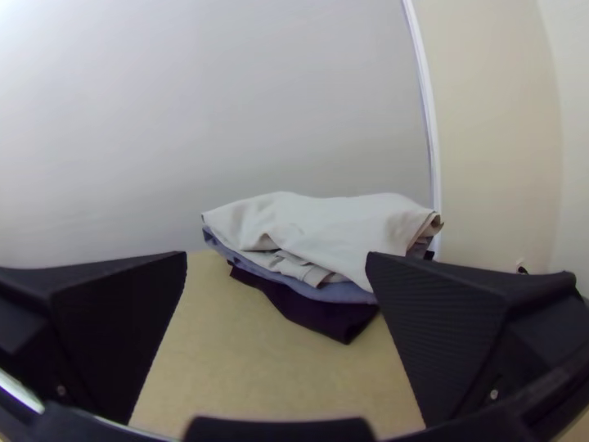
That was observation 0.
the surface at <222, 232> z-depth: 39.8 centimetres
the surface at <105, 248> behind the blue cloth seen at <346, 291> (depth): 29.7 centimetres
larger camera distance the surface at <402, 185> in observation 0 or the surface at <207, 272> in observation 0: The surface at <402, 185> in observation 0
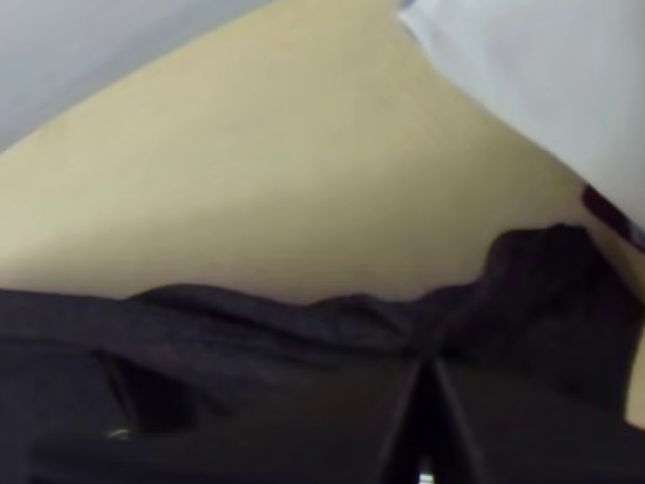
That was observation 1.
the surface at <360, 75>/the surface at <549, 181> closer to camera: The surface at <549, 181>
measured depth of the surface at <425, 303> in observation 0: 6.9 centimetres
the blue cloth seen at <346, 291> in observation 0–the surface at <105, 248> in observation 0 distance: 60.1 centimetres
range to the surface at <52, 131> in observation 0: 47.7 centimetres
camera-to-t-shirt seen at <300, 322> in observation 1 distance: 22.1 centimetres
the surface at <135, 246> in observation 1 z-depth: 30.4 centimetres
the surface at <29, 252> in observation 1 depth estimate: 36.8 centimetres
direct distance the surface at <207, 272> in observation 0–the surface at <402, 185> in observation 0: 53.0 centimetres
